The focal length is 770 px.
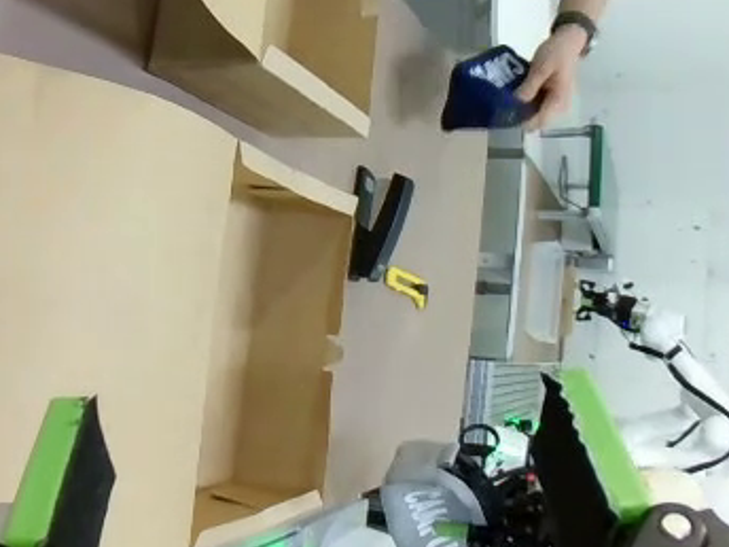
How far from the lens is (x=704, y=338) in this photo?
3.270 m

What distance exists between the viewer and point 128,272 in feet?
1.144

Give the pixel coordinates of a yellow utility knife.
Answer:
[405,287]

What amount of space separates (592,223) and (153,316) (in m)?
2.312

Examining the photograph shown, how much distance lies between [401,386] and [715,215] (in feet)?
9.500

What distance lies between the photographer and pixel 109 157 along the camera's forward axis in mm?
334

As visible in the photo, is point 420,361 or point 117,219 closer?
point 117,219

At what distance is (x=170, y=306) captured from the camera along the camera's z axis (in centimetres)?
38.1

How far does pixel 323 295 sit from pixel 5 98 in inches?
14.20

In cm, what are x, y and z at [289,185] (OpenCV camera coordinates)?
(-4.9, -5.7, 49.7)

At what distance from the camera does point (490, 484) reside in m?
0.749

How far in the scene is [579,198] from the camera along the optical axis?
2.379m

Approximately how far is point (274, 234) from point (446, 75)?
0.508 meters

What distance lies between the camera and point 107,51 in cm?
43.3

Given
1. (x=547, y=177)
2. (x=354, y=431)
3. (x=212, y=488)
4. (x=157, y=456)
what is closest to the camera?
(x=157, y=456)

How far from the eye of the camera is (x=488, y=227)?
222.2cm

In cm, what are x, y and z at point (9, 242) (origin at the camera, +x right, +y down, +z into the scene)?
(-14.2, -1.1, 28.6)

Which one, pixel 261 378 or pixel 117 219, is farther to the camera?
pixel 261 378
